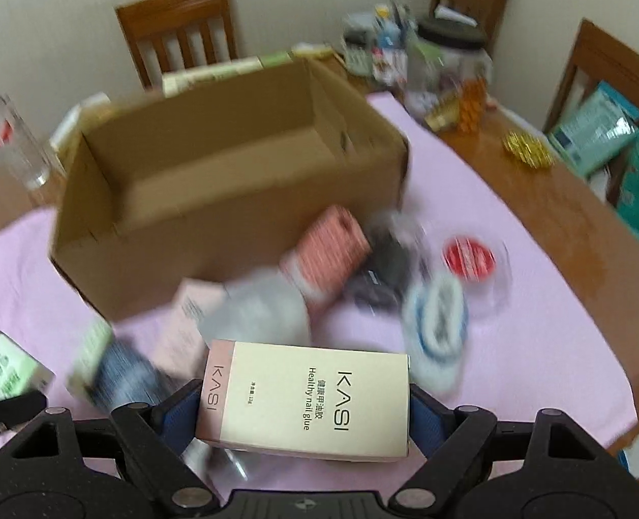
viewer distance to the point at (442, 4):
125.1 cm.
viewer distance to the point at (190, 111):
41.3 cm.
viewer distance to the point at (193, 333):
27.9 cm.
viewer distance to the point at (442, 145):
46.4 cm.
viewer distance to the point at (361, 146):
38.0 cm.
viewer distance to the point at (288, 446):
10.6 cm.
